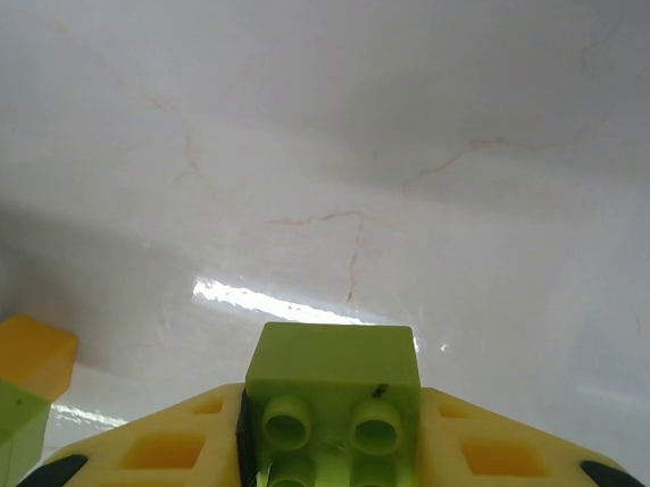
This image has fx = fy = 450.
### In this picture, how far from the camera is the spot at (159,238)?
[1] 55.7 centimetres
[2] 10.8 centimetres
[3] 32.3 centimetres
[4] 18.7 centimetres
[4]

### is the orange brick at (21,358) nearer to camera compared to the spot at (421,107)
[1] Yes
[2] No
[2]

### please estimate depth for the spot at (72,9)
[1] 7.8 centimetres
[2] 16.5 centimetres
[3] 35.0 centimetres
[2]

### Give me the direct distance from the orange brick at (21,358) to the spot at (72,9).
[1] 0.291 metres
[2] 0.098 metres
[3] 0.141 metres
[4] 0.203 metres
[3]

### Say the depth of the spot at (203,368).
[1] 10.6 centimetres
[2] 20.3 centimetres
[2]

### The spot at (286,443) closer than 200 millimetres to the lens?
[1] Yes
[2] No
[1]

